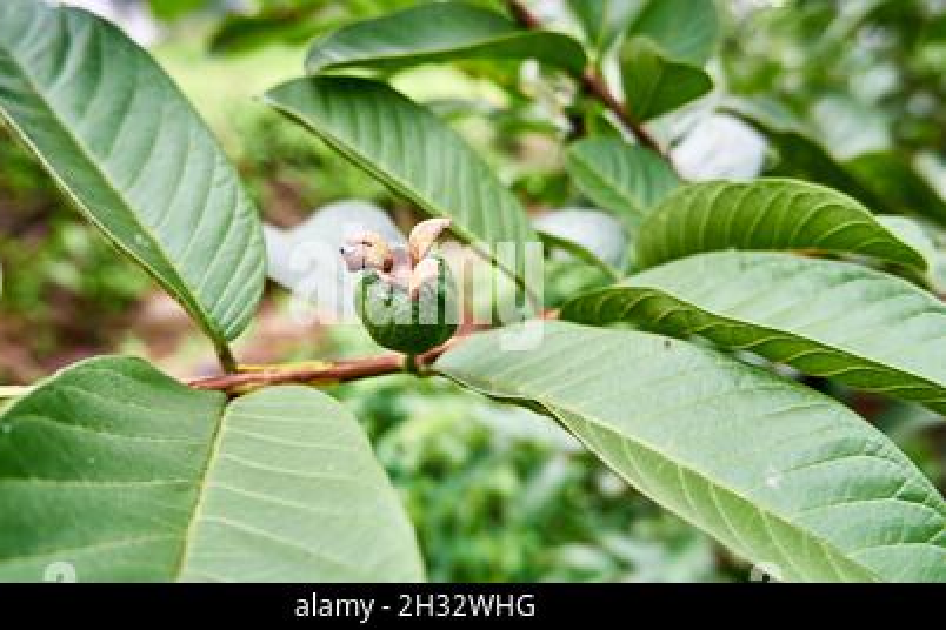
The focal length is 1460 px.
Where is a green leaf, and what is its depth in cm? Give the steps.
Pixel: (765, 224)
Endpoints: (648, 219), (923, 257)
Size in the image = sqrt((923 - 648)^2 + (257 - 219)^2) = 278 px
Physical size: about 6.4 cm
Depth = focal length * physical size / size in the image = 1460 * 6.4 / 278 = 33.6 cm
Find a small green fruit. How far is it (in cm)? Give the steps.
Pixel: (408, 309)
Endpoints: (356, 306), (455, 311)
Size in the image = sqrt((455 - 356)^2 + (311 - 306)^2) = 99 px
Physical size: about 2.0 cm
Depth = focal length * physical size / size in the image = 1460 * 2.0 / 99 = 29.5 cm
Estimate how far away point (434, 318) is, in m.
0.30
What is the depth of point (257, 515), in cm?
25.0
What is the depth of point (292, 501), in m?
0.25
